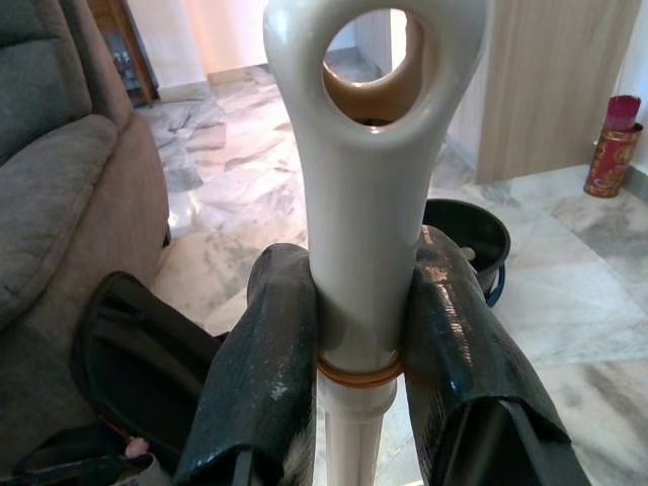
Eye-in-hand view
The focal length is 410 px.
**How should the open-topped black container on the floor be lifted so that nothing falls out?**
Keep it upright and level

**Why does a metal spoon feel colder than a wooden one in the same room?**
Metal conducts heat away from your hand faster than wood does.

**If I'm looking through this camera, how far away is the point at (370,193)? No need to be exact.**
6 centimeters

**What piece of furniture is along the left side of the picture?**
A grey padded sofa or armchair

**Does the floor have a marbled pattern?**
Yes, it does

